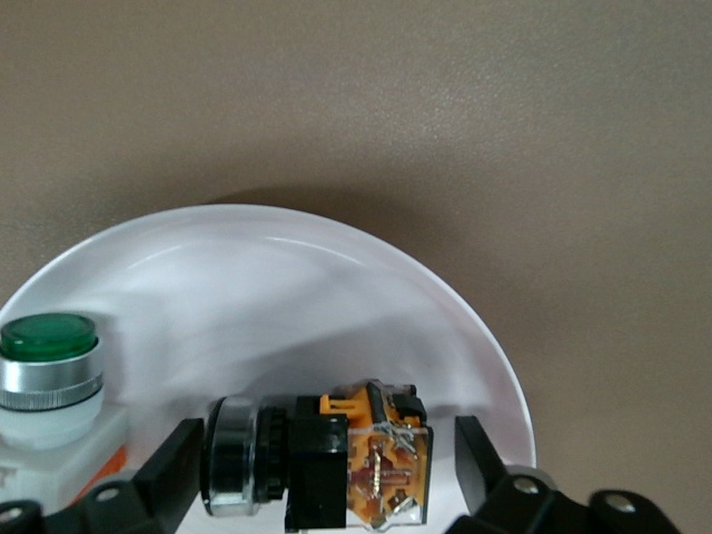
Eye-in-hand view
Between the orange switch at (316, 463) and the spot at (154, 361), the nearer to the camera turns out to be the orange switch at (316, 463).
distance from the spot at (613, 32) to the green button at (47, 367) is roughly 7.6 inches
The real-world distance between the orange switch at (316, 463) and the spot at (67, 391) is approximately 3.0 inches.
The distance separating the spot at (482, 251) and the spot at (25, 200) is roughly 5.9 inches.
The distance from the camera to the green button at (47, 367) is 4.8 inches.
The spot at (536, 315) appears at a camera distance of 5.9 inches.
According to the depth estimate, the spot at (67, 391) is 4.9 inches from the camera.
